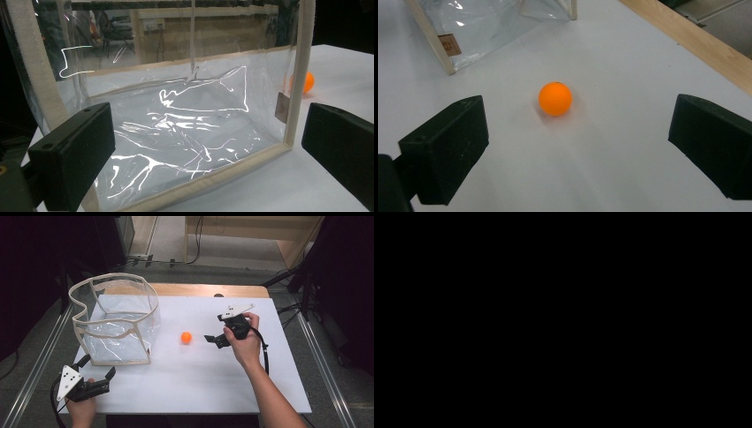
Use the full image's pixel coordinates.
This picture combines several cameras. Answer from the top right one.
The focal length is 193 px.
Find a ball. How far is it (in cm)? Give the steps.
Pixel: (554, 98)
Opposite edges: (537, 99), (572, 99)
Apparent size = 572 - 537 = 35 px
True size ≈ 4.0 cm
Depth = focal length · true size / apparent size = 193 · 4.0 / 35 = 22.1 cm
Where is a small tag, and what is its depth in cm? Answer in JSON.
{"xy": [449, 44], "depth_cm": 24.5}
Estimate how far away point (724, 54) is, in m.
0.324
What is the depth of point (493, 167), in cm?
20.8
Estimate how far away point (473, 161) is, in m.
0.077
